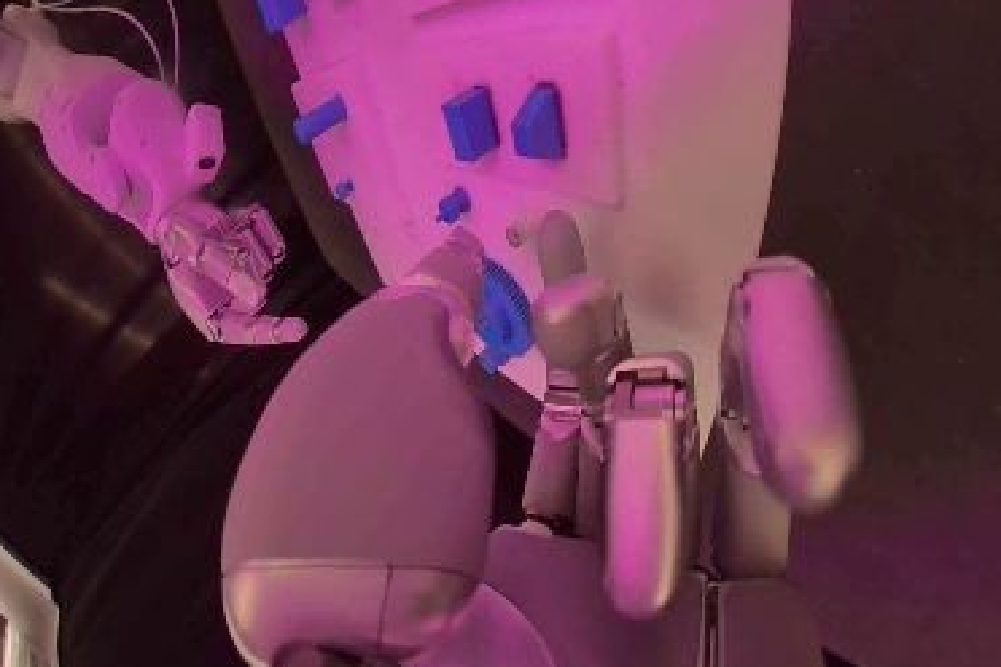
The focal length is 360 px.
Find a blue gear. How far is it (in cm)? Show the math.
Location: (507, 318)
Edge pixels: (504, 270), (504, 361)
Span in the image = 361 - 270 = 91 px
Real span ≈ 6.0 cm
Depth = focal length · real span / span in the image = 360 · 6.0 / 91 = 23.7 cm
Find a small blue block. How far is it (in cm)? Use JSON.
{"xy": [472, 125], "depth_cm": 14.4}
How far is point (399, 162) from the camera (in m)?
0.246
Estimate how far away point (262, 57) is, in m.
0.367
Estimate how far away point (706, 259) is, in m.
0.128
